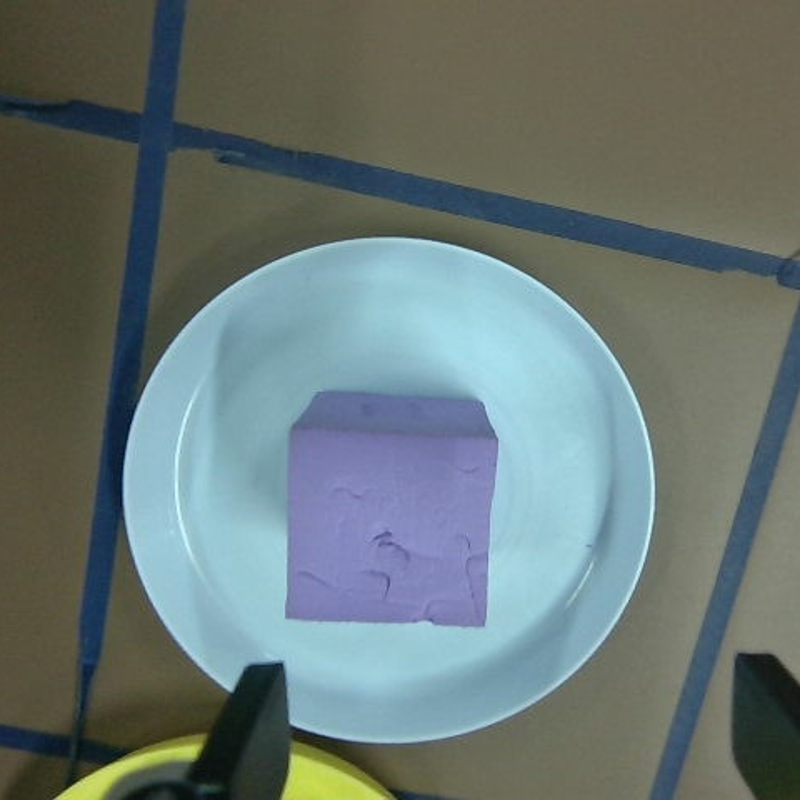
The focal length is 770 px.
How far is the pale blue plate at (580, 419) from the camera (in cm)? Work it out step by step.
Physical span ≈ 19.0 cm
Opposite edges: (156, 365), (623, 614)
Span in pixels = √((623 − 156)² + (614 − 365)²) = 529 px
Depth = focal length × physical span / span in pixels = 770 × 19.0 / 529 = 27.7 cm
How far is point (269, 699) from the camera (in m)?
0.133
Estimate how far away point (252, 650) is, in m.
0.295
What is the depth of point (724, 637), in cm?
30.8
